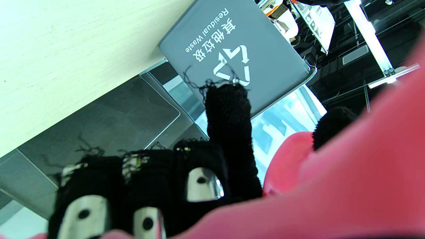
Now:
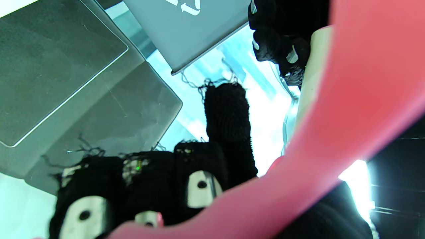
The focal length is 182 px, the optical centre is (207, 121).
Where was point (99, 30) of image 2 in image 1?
[158, 101]
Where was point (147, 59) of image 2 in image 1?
[195, 121]
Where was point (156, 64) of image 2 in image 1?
[203, 124]
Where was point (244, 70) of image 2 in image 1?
[284, 123]
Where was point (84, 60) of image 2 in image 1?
[146, 127]
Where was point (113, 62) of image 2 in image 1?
[168, 126]
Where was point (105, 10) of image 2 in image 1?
[163, 85]
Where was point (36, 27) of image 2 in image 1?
[113, 104]
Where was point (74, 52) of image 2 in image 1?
[138, 121]
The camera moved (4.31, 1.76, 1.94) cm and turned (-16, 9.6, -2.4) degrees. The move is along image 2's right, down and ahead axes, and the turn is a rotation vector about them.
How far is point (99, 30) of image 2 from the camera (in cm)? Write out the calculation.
Same point in image 1: (158, 101)
Lens distortion: small
Corrected for the turn = (158, 101) rotated by (16, -9.6, 2.4) degrees = (120, 40)
Shift in x = 120 − 99 = 21 px
Pixels from centre = 120 − 207 = -87 px
Depth = (focal length × move right − pixels from centre × move ahead) / shift = (182 × 4.31 − (-87) × 1.94) / 21 = (784.42 − (-168.78)) / 21 = 953.2 / 21 = 45.4 cm
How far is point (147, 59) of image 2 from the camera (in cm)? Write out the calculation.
Same point in image 1: (195, 121)
Lens distortion: small
Corrected for the turn = (195, 121) rotated by (16, -9.6, 2.4) degrees = (164, 67)
Shift in x = 164 − 147 = 17 px
Pixels from centre = 164 − 207 = -43 px
Depth = (focal length × move right − pixels from centre × move ahead) / shift = (182 × 4.31 − (-43) × 1.94) / 17 = (784.42 − (-83.42)) / 17 = 867.84 / 17 = 51.0 cm
